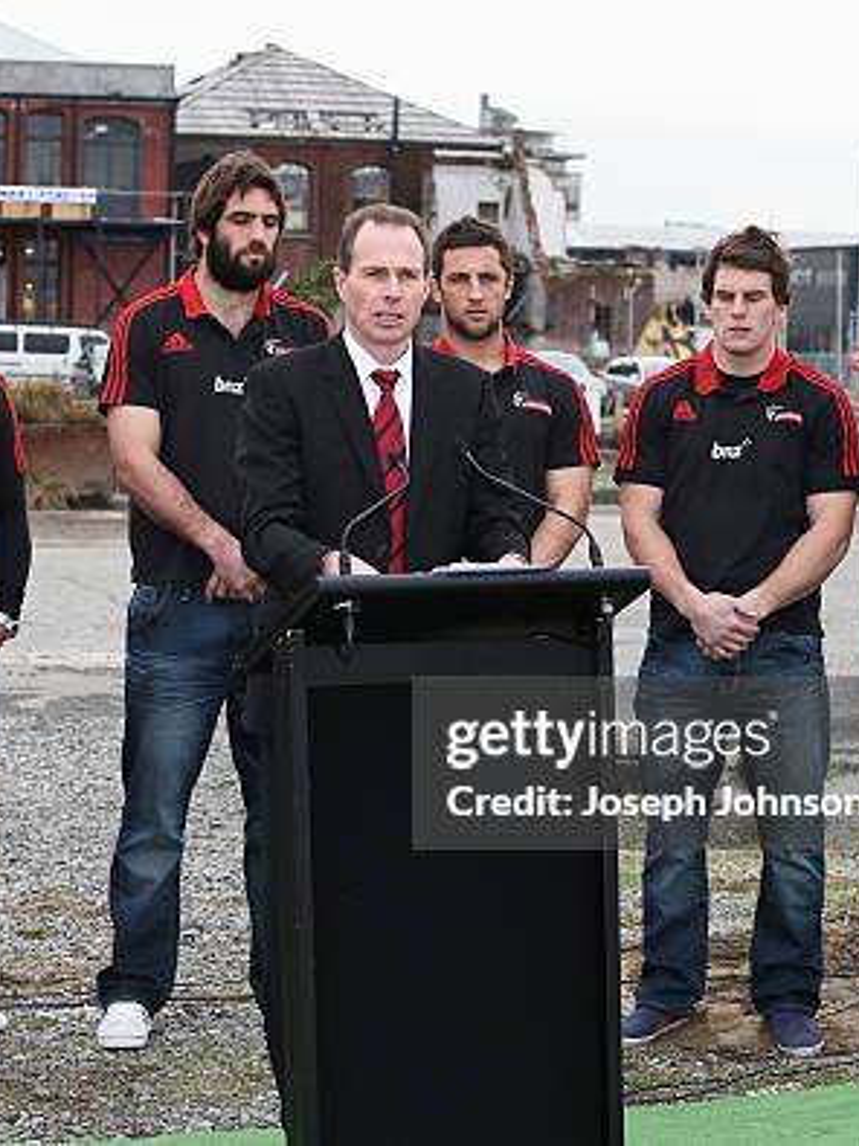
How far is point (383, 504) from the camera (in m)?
6.12
